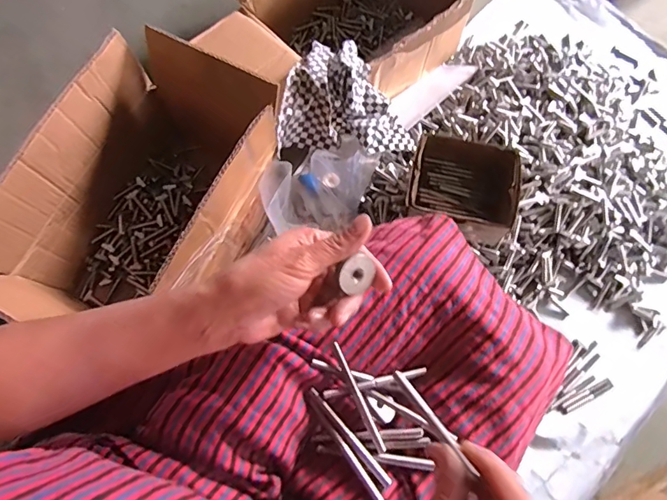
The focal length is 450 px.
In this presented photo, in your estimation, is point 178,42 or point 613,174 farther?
point 613,174

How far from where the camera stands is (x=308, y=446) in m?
0.390

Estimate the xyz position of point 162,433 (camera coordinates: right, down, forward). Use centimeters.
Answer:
(-13.4, 14.3, 36.4)

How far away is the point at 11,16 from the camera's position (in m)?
0.936

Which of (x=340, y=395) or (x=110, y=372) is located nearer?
(x=110, y=372)

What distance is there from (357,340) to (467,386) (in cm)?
10.0

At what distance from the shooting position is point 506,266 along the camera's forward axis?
0.741 meters

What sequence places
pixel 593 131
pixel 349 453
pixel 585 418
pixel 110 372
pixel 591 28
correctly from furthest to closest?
pixel 591 28
pixel 593 131
pixel 585 418
pixel 349 453
pixel 110 372

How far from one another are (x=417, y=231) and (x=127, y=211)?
541 mm

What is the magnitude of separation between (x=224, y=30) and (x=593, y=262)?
743mm

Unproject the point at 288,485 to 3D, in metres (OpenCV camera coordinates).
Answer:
(-0.037, 0.193, 0.385)

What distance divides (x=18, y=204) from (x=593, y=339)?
2.909 feet

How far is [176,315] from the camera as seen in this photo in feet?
0.989

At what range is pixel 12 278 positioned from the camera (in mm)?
598

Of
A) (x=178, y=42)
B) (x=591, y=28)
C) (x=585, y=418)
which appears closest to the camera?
(x=178, y=42)

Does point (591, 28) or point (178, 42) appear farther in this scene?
point (591, 28)

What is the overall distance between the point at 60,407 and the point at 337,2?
33.82 inches

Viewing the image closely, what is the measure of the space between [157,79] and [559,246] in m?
0.707

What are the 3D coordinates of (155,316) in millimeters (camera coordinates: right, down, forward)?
(-117, 43, 301)

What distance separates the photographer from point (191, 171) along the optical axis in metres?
0.824

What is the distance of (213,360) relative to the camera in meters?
0.371

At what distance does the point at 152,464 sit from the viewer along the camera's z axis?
1.171 feet

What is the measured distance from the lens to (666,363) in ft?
2.514
